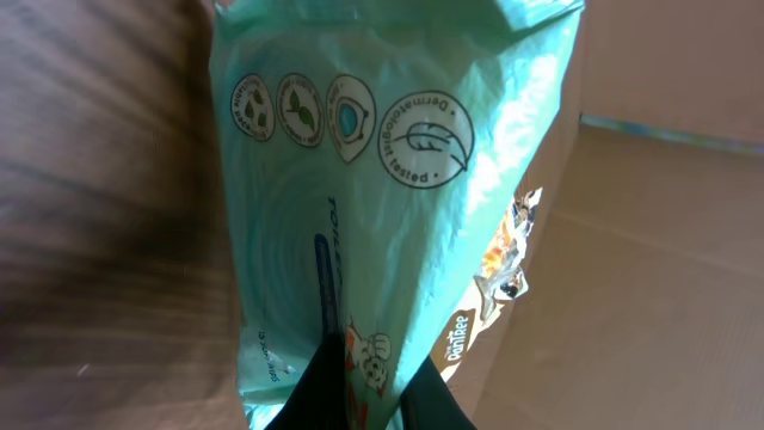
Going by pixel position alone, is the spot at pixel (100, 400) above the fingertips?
no
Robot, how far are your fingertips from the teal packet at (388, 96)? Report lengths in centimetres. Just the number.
6.3
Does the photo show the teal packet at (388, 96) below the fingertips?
no
